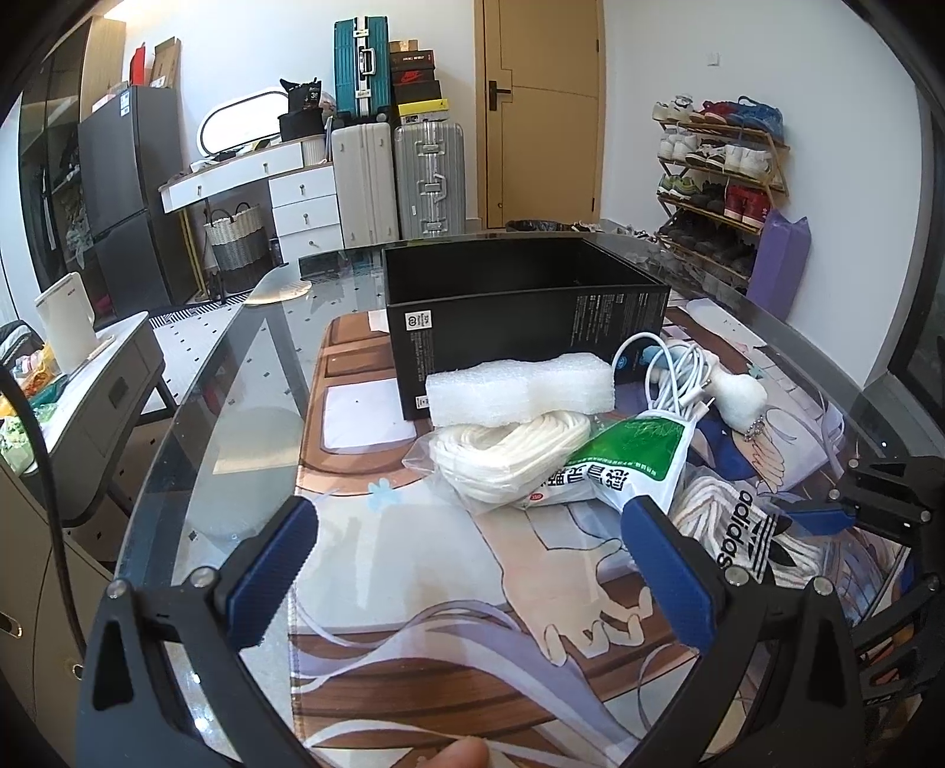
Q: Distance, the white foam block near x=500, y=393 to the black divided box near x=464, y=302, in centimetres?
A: 4.9
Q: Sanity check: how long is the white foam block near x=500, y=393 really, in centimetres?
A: 9.3
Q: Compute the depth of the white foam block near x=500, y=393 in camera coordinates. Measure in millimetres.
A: 172
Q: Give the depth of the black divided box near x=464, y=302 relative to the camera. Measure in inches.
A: 7.1
